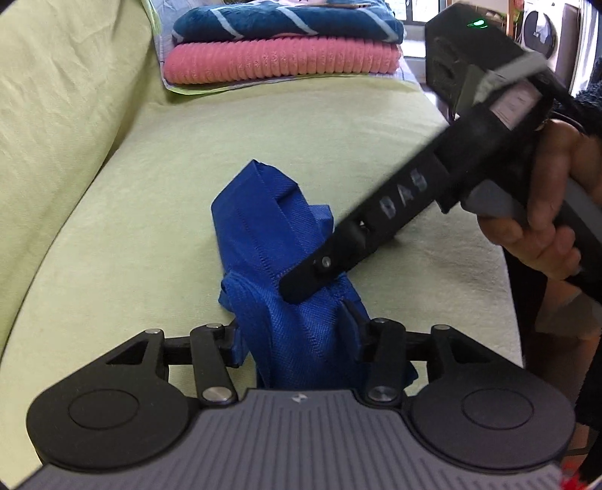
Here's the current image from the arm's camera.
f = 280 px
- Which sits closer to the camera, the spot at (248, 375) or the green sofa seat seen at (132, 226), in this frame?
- The spot at (248, 375), by the look of it.
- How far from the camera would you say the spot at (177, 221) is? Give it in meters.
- Close to 0.277 m.
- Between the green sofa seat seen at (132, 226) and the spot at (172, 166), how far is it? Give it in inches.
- That's roughly 4.3 in.
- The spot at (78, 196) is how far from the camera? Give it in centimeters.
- I'd say 34.7 cm.
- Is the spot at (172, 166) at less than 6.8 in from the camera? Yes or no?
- No.
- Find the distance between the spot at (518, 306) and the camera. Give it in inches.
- I'd say 6.8 in.
